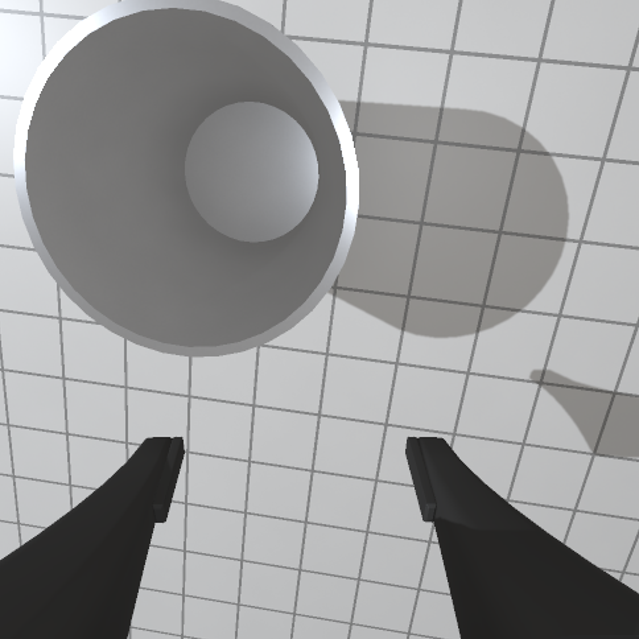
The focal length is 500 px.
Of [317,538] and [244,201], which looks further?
[317,538]

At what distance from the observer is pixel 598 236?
0.205 m

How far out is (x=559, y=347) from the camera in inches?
8.72

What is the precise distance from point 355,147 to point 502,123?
5.7 cm

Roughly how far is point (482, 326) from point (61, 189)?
0.171 meters

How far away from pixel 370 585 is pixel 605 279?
0.639 feet

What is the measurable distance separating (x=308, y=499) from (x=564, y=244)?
6.70 inches

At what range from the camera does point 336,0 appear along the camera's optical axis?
18.3 cm

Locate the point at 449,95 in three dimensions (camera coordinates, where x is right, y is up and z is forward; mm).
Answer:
(50, 86, 191)

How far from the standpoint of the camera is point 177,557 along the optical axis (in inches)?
10.96

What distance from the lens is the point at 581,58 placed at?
0.184 metres

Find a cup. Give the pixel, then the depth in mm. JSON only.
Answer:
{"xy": [186, 174], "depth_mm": 204}

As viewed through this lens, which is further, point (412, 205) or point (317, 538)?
point (317, 538)

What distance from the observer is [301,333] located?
0.749 ft

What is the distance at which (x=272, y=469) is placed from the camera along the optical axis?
0.254 meters

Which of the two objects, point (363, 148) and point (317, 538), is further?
point (317, 538)

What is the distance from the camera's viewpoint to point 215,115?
0.195 meters

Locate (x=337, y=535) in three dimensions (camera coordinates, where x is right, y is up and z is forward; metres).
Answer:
(0.009, -0.113, 0.265)
